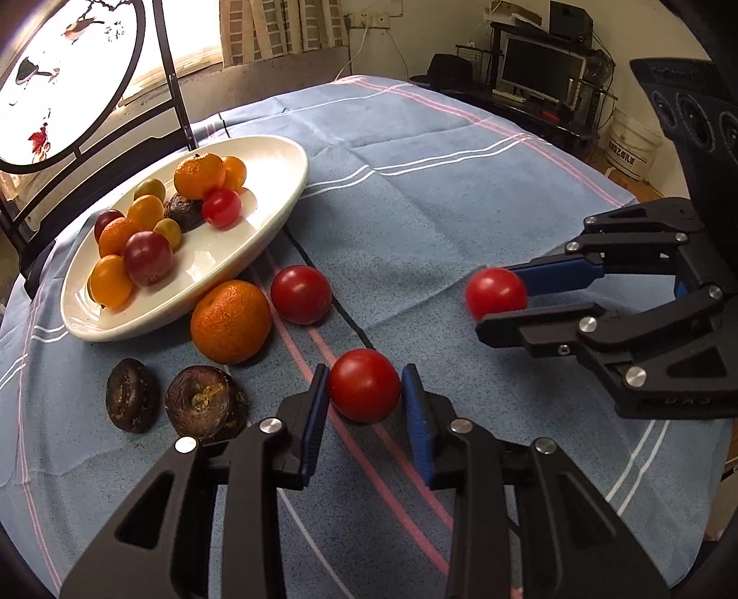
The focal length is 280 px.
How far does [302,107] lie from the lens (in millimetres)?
417

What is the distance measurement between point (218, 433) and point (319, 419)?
5.2 centimetres

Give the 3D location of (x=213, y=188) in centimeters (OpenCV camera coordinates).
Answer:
(-11.4, -8.7, 18.1)

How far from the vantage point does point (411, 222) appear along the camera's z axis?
0.645ft

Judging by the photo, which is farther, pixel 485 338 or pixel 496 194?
pixel 496 194

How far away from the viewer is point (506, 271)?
114 millimetres

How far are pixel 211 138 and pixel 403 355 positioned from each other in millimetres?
479

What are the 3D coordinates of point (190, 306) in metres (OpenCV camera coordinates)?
(-0.092, 0.002, 0.129)

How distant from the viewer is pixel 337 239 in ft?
0.62

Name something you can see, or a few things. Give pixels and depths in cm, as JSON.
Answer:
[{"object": "red tomato", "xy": [364, 384], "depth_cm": 10.2}, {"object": "big orange mandarin", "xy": [230, 321], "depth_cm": 11.7}, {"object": "white oval plate", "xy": [272, 152], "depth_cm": 23.6}, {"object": "blue striped cloth", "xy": [415, 184], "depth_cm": 23.2}]

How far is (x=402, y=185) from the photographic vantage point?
0.748ft

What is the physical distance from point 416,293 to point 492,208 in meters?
0.12

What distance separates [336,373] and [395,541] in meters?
0.08

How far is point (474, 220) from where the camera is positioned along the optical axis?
19.9 centimetres

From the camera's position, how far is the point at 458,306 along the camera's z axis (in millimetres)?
151

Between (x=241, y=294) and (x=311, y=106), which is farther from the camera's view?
(x=311, y=106)

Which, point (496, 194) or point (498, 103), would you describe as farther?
point (498, 103)

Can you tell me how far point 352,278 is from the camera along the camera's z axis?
0.534 feet
